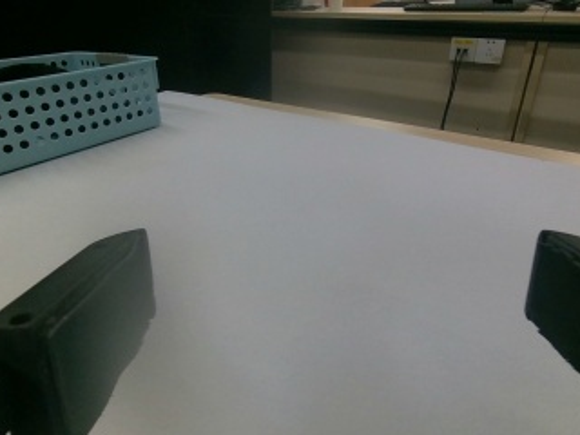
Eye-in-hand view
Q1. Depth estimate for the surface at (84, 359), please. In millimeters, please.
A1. 64 millimeters

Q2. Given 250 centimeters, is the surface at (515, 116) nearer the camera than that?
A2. Yep

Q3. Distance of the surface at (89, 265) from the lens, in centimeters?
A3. 7.3 centimeters

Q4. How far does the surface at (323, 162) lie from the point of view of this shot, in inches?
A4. 15.7 inches

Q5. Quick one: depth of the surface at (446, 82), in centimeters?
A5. 141.6 centimeters

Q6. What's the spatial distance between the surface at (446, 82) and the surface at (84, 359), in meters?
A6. 1.570 meters

